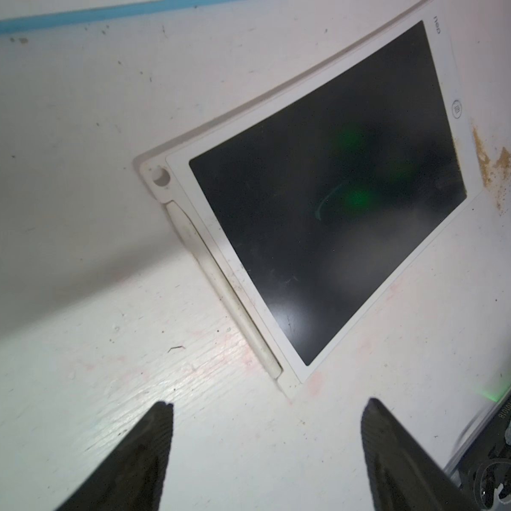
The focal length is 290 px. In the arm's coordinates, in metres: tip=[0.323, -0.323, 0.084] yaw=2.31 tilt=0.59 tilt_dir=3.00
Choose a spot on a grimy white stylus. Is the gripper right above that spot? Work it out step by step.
Grimy white stylus: at (218, 282)
Spot straight below the gripper: (208, 333)
Error right in the picture ≈ 0.007 m
Error up in the picture ≈ 0.026 m
Picture right, in the arm's axes = (cos(yaw), sin(yaw)) = (cos(2.31), sin(2.31)) = (-0.674, 0.739)
Picture up, in the arm's axes = (-sin(yaw), cos(yaw)) = (-0.739, -0.674)
Move = error right × picture right + error up × picture up = 0.007 × (-0.674, 0.739) + 0.026 × (-0.739, -0.674) = (-0.024, -0.012) m
Target = tip + move = (0.323, -0.323) + (-0.024, -0.012) = (0.299, -0.335) m
Length of the move = √((-0.024)² + (-0.012)²) = 0.027 m
Lined up (within 0.02 m)? 0.027 ≥ 0.02, so no
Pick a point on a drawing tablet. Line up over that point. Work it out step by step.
Drawing tablet: at (325, 190)
Spot straight below the gripper: (208, 333)
Error right in the picture ≈ 0.080 m
Error up in the picture ≈ 0.077 m
Picture right, in the arm's axes = (cos(yaw), sin(yaw)) = (cos(2.31), sin(2.31)) = (-0.674, 0.739)
Picture up, in the arm's axes = (-sin(yaw), cos(yaw)) = (-0.739, -0.674)
Move = error right × picture right + error up × picture up = 0.080 × (-0.674, 0.739) + 0.077 × (-0.739, -0.674) = (-0.111, 0.007) m
Target = tip + move = (0.323, -0.323) + (-0.111, 0.007) = (0.212, -0.316) m
Length of the move = √((-0.111)² + 0.007²) = 0.111 m
Lined up to begin with (within 0.02 m)? 0.111 ≥ 0.02, so no
